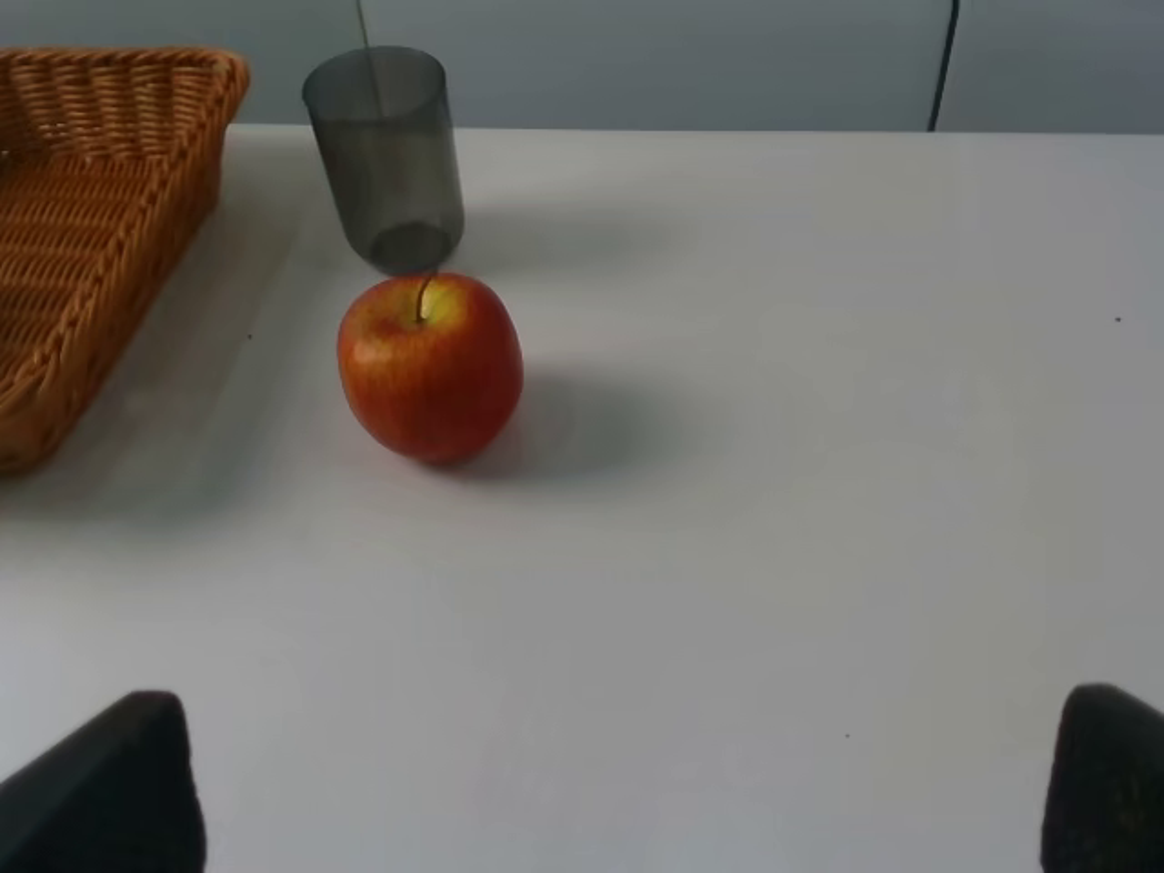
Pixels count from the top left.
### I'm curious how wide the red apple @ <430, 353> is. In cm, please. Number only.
7.7

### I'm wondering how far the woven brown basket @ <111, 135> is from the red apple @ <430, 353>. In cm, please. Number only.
31.4

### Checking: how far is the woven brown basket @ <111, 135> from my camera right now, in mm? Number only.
640

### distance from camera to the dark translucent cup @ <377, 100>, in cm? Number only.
55.8

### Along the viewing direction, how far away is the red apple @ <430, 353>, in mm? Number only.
450

